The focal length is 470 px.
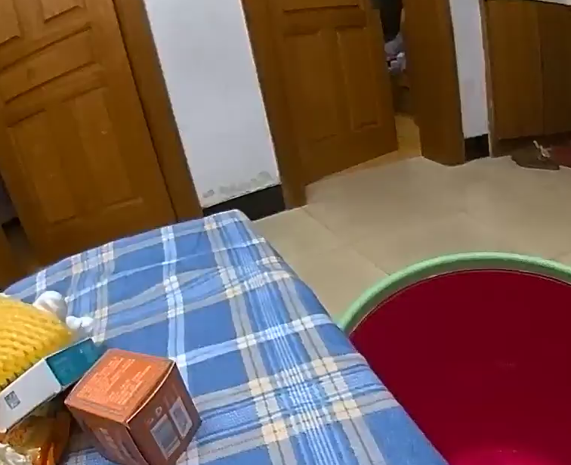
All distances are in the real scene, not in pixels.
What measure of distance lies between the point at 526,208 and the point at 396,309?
5.265 ft

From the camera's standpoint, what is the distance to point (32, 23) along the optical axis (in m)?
1.719

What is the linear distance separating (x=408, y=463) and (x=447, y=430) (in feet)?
0.850

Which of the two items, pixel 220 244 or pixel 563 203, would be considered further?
pixel 563 203

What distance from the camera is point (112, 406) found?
194 mm

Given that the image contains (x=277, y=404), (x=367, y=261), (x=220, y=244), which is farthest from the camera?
(x=367, y=261)

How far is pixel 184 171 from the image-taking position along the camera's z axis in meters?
1.867

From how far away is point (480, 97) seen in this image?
2.210 m

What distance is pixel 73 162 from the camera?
78.35 inches

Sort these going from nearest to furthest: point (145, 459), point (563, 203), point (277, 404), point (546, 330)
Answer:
1. point (145, 459)
2. point (277, 404)
3. point (546, 330)
4. point (563, 203)

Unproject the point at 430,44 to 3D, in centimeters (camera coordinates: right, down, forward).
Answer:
(68.6, -97.3, 213.3)

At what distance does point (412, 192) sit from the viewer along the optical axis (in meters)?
2.014

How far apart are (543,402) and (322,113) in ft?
6.860

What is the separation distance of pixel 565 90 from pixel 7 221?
3.165 metres

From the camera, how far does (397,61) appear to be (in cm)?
306.5

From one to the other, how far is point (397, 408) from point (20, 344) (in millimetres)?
202

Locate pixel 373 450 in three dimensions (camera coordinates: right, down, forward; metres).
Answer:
(0.040, 0.097, 0.192)

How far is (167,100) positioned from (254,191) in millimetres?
539

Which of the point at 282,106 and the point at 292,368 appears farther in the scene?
the point at 282,106

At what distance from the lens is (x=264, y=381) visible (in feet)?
0.830

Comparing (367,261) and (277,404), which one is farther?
(367,261)

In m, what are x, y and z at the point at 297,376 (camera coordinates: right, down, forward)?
(0.006, 0.080, 0.252)

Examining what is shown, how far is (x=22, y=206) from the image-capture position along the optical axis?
2.055m
